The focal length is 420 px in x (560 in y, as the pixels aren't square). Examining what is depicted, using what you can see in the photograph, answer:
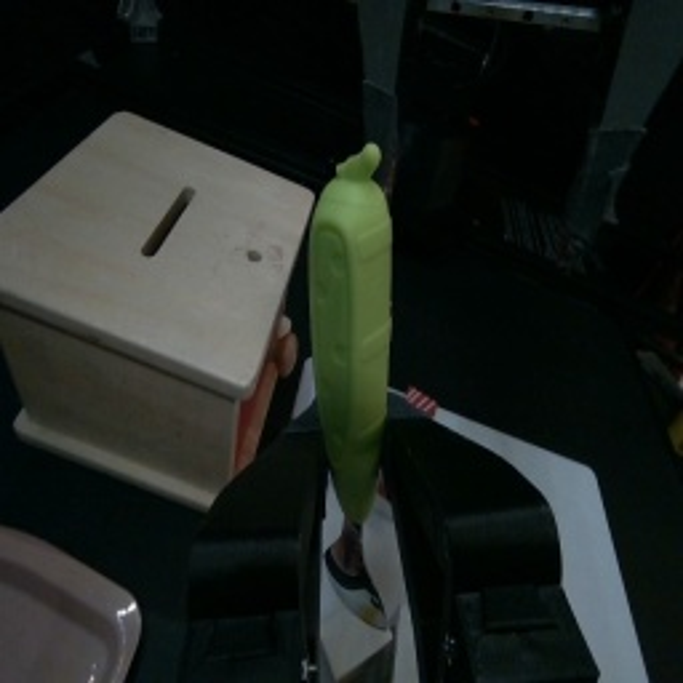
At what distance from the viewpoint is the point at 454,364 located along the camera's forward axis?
42.3 centimetres

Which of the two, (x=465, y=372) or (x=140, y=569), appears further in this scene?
(x=465, y=372)

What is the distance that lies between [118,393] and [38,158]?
1.025ft

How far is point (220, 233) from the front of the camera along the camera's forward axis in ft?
0.88

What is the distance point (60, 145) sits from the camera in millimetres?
447

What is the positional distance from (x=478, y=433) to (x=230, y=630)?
0.34m

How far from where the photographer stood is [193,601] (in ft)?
0.23

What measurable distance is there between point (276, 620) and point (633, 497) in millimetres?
434

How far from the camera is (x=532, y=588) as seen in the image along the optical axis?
0.07 m

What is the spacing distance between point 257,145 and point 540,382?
41.5cm

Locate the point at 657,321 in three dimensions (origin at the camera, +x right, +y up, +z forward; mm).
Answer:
(430, 24, 566)

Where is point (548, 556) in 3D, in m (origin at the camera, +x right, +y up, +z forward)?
(0.035, -0.027, 0.071)

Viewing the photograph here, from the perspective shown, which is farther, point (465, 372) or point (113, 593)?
point (465, 372)

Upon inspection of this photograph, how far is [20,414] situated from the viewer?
0.891ft

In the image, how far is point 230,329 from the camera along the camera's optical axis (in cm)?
22.8

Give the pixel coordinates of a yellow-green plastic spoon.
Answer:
(356, 321)

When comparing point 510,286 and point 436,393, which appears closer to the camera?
point 436,393

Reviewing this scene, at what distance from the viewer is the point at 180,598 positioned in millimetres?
249
